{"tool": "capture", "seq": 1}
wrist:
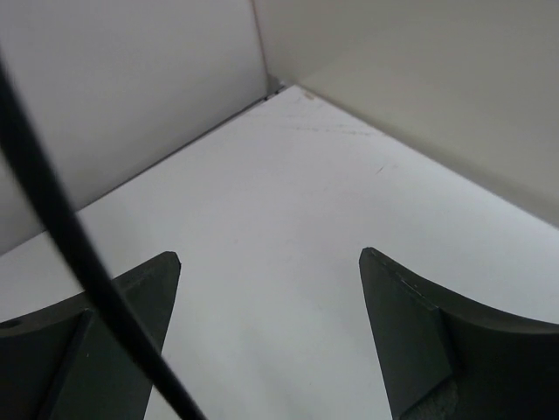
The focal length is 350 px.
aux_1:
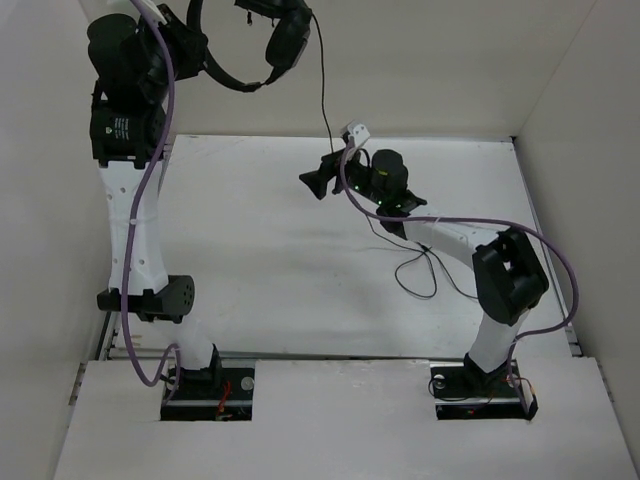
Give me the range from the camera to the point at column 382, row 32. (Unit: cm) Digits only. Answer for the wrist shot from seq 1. 46.4
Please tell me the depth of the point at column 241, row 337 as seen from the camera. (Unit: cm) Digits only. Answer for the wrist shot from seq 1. 38.4
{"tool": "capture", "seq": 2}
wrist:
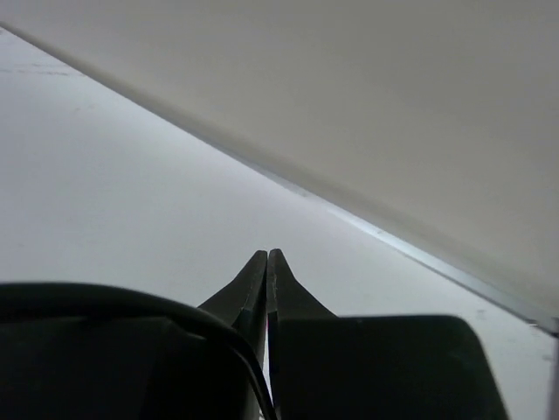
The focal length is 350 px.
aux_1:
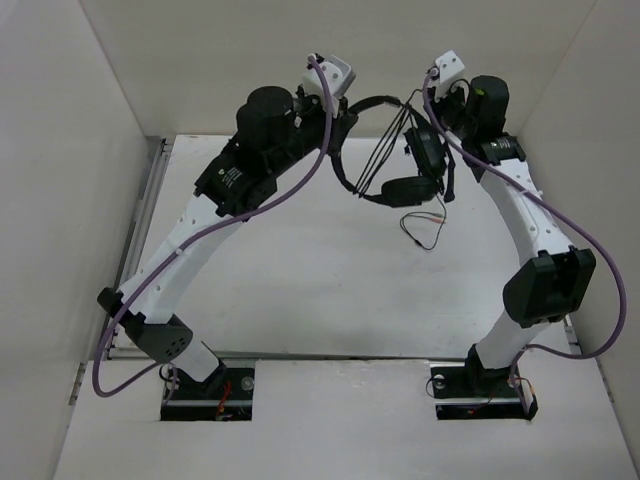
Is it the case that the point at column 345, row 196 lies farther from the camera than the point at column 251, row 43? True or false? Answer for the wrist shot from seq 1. False.
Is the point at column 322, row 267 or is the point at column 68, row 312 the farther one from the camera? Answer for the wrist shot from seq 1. point at column 322, row 267
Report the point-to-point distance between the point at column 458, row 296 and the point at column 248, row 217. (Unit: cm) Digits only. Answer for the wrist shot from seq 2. 32.9
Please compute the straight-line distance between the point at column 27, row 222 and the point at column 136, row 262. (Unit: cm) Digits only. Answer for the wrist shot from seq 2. 15.8
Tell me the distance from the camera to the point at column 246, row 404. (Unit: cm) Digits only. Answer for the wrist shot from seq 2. 7.0
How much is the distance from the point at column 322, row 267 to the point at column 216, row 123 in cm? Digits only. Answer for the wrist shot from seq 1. 47.4
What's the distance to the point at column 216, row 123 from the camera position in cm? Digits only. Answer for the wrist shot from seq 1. 76.5
